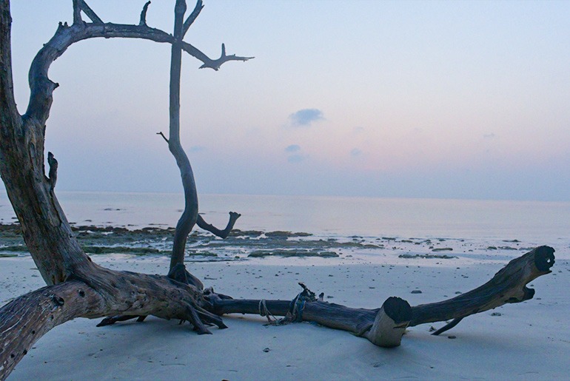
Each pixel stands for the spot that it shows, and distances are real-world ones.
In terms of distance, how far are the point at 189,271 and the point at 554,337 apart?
369 inches

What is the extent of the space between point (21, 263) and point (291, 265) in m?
7.58

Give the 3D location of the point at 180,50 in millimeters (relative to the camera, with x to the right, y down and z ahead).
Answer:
(-1717, -2293, 8500)

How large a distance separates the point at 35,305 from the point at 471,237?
2914 centimetres

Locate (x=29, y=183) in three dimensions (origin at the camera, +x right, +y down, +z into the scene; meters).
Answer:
(-2.27, -0.07, 4.60)

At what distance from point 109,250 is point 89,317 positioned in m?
14.9

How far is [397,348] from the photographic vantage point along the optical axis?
547 centimetres

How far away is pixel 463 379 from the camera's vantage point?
466cm

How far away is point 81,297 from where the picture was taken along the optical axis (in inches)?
186

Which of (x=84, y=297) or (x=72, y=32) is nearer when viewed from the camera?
(x=84, y=297)

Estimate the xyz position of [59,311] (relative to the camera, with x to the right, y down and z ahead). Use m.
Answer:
(-1.88, 1.01, 4.33)

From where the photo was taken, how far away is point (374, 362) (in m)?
5.09

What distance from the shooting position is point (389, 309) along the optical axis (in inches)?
204

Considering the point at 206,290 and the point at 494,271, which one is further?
the point at 494,271

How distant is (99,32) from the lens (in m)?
6.55

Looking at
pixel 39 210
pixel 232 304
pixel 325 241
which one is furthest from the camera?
pixel 325 241

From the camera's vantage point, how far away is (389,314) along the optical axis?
17.0 feet

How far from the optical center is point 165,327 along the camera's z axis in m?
6.61

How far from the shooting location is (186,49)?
28.4 ft

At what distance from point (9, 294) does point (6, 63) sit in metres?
6.37

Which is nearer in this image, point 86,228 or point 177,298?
point 177,298

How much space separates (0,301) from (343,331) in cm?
585

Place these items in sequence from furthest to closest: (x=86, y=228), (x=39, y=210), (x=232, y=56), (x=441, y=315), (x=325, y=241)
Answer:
(x=86, y=228), (x=325, y=241), (x=232, y=56), (x=441, y=315), (x=39, y=210)
